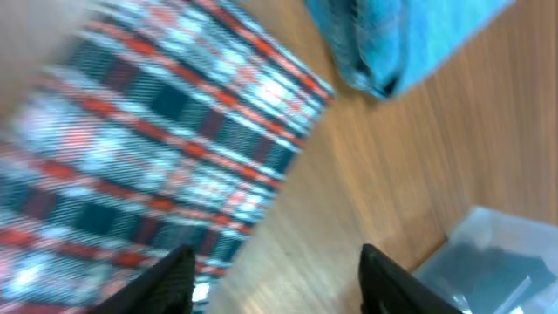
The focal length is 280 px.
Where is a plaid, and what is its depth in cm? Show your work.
Pixel: (140, 140)
Edge pixels: (28, 103), (248, 237)
Span in pixels = √((248 - 28)² + (237 - 103)²) = 258 px
Actual span ≈ 14.5 cm
Depth = focal length × actual span / span in pixels = 280 × 14.5 / 258 = 15.7 cm
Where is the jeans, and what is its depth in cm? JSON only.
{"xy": [392, 39], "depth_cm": 20.6}
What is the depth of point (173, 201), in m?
0.168
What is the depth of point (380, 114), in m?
0.282
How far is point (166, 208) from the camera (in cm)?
16.7
